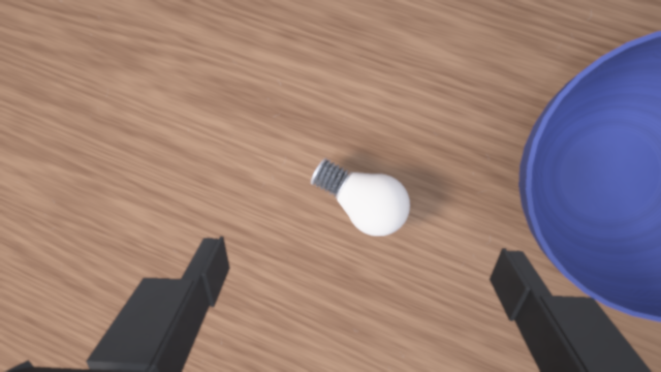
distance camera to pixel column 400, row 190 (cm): 24
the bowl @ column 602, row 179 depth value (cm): 25
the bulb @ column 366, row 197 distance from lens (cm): 24
